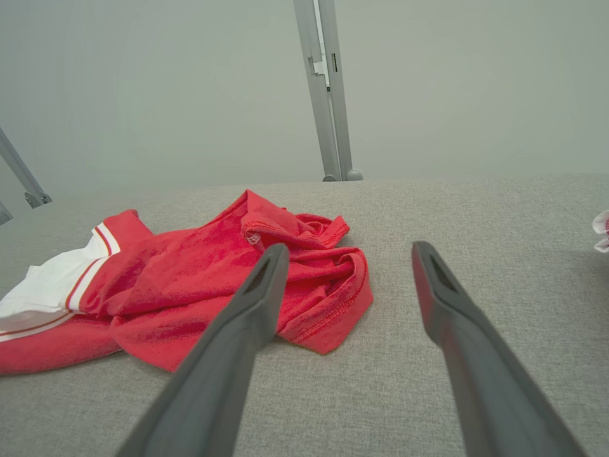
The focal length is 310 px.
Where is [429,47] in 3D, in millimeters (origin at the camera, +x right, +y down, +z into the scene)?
(241, -351, 577)

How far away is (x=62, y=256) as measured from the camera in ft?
1.21

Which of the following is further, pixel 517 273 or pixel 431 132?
pixel 431 132

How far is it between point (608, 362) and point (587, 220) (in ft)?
0.57

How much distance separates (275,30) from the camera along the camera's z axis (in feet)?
2.07

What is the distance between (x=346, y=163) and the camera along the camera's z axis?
768mm

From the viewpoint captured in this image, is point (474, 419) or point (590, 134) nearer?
point (474, 419)

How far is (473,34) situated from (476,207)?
0.42 meters

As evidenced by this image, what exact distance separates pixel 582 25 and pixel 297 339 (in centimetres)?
70.8

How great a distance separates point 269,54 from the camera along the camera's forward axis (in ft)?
2.17

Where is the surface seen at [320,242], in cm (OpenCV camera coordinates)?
(1.5, 1.2, 27.1)

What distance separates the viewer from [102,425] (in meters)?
0.22

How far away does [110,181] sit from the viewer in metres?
1.00

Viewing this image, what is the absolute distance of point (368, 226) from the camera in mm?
337

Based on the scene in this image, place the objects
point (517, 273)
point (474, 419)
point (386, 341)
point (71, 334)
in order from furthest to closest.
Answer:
point (71, 334), point (517, 273), point (386, 341), point (474, 419)

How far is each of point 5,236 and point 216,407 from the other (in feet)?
2.09

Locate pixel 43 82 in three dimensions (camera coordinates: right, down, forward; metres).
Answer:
(-0.674, -0.379, 0.851)

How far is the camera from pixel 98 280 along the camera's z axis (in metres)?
0.29

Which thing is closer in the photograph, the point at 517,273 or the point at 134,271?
the point at 517,273

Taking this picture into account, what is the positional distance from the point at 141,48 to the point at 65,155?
46.6 cm

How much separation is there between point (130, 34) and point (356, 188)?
2.145ft

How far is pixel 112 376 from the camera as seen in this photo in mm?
248

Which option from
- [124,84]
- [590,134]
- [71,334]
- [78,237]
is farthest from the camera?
[124,84]
